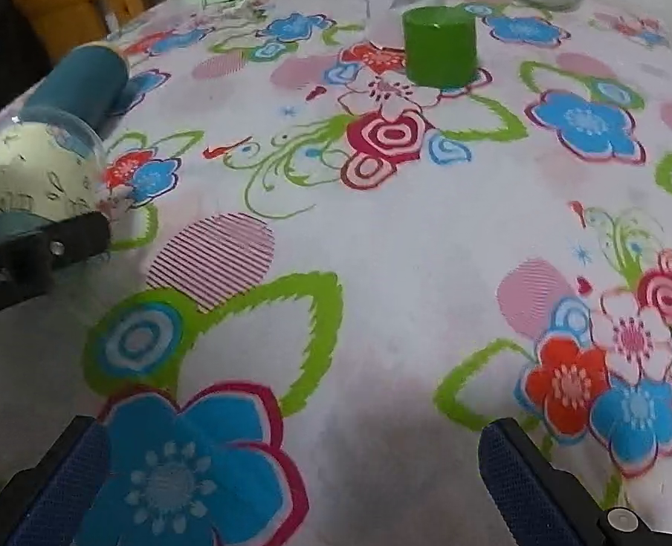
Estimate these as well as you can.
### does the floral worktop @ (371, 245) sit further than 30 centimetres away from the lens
Nope.

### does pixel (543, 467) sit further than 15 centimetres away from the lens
Nope.

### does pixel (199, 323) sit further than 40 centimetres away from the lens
Nope.

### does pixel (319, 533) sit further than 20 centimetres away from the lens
Nope.

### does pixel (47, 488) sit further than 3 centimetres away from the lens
Yep.

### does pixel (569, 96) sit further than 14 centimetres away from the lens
Yep.

